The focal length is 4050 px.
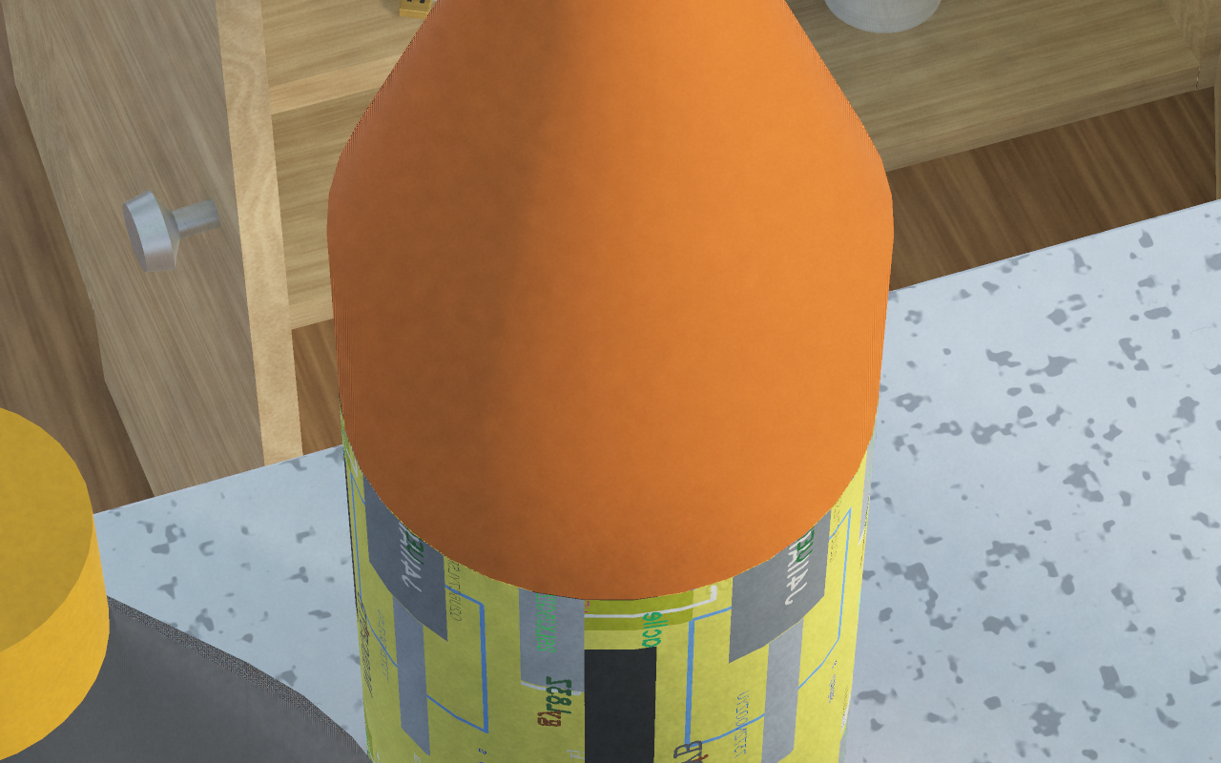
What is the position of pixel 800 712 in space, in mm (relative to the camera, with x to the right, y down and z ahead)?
(28, 49, 593)

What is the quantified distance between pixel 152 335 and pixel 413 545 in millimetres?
1022

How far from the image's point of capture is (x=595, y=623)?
1.811 feet

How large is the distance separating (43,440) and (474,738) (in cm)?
22.9

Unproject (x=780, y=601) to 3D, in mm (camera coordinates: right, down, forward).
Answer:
(24, 31, 563)

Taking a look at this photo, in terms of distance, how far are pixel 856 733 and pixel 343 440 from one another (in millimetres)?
170

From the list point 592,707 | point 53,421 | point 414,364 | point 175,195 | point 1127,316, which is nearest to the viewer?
point 414,364

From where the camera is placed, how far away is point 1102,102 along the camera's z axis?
1840 mm

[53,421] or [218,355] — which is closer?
[218,355]

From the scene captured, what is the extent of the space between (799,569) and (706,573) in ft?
0.062

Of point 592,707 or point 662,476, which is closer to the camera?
point 662,476

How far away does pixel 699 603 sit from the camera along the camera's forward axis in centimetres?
55.2

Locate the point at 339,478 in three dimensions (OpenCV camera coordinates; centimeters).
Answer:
(-5.0, 1.8, 74.6)

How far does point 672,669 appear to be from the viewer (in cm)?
56.3

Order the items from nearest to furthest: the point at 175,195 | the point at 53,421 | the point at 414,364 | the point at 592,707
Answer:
the point at 414,364 < the point at 592,707 < the point at 175,195 < the point at 53,421

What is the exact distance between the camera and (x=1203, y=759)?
2.327 ft

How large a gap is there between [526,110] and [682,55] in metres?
0.021

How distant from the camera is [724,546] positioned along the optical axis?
1.783ft

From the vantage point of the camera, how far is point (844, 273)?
526 millimetres

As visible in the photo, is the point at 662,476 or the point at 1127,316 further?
the point at 1127,316

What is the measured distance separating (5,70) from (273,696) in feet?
4.836

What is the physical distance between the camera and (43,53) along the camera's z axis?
168.5cm

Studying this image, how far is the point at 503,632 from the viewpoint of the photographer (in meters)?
0.559
